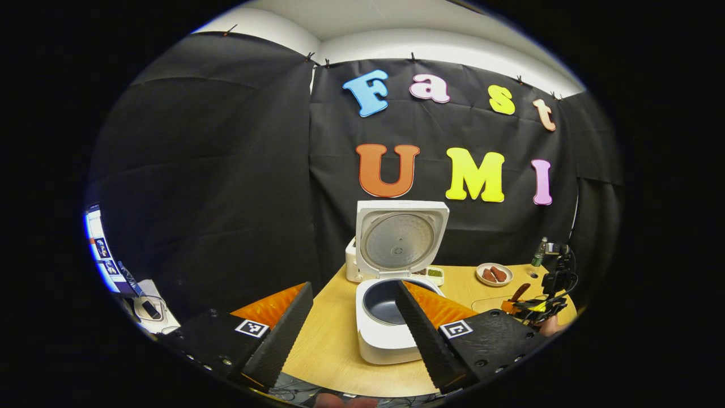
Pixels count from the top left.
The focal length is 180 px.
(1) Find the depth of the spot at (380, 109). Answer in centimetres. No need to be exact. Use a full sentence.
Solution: The camera is separated from the spot at (380, 109) by 82cm.
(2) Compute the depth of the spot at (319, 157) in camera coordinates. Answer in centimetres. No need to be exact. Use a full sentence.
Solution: From the lens, the spot at (319, 157) is about 90cm away.
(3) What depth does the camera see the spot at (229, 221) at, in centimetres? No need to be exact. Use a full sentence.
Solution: The range from the camera to the spot at (229, 221) is 58cm.
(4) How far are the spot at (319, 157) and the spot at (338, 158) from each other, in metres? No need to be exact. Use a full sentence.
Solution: The real-world distance between the spot at (319, 157) and the spot at (338, 158) is approximately 0.10m.
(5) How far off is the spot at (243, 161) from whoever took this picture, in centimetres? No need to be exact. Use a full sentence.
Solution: The z-distance from the camera to the spot at (243, 161) is 60cm.
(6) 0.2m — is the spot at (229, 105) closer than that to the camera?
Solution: No
